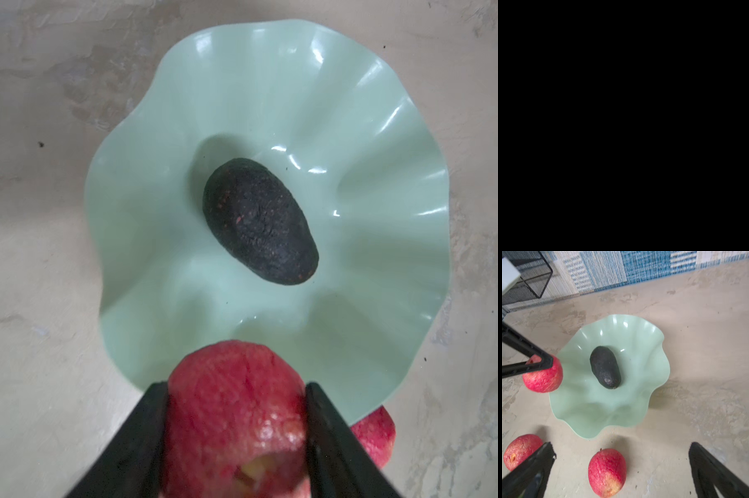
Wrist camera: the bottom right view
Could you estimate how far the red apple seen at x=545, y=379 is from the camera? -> Somewhere near 19.4 cm.
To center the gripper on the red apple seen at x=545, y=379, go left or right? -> Left, that's it.
